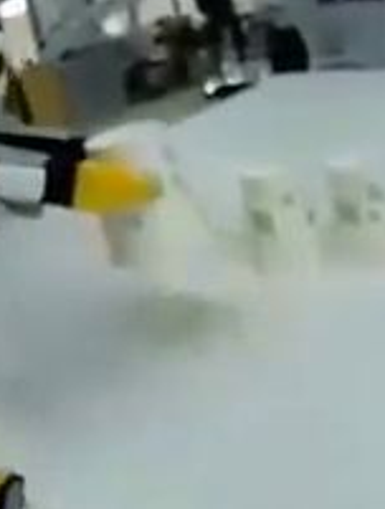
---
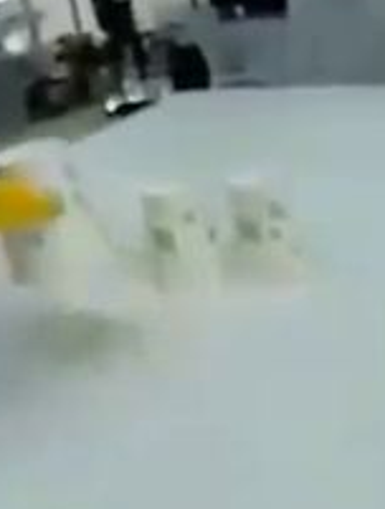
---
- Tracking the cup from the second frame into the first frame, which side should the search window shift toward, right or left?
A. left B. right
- B
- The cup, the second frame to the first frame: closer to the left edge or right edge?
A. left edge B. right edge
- B
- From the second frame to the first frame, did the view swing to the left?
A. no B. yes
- B
